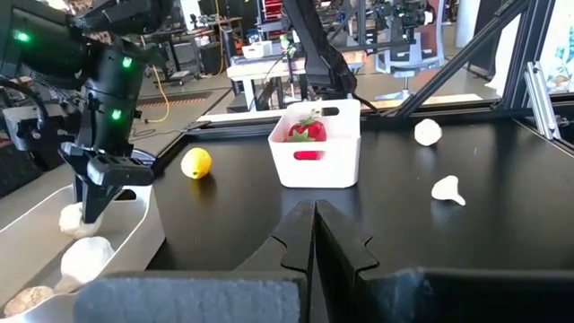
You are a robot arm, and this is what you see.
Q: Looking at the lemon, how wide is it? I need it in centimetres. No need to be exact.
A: 5 centimetres.
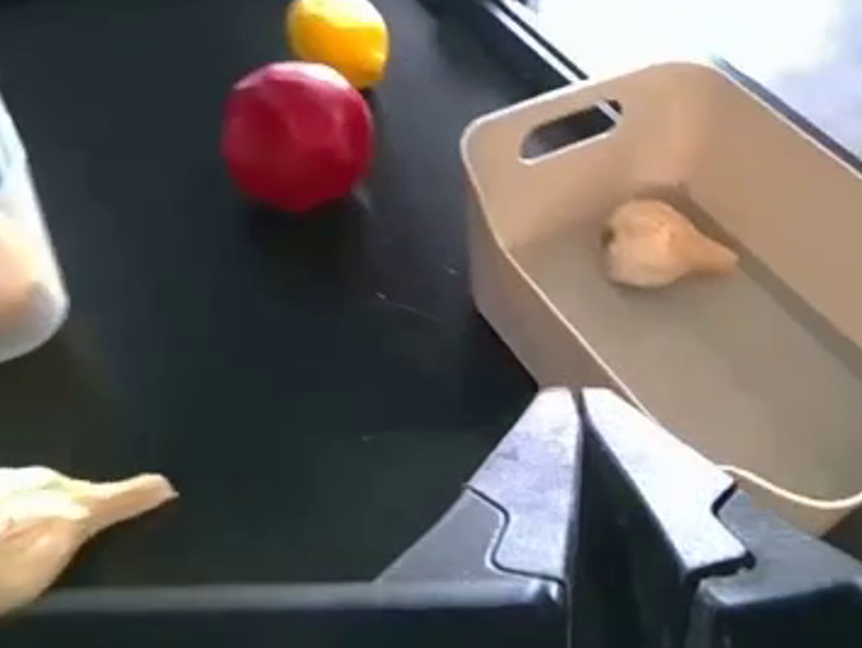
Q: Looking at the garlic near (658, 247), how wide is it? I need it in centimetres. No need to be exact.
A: 4 centimetres.
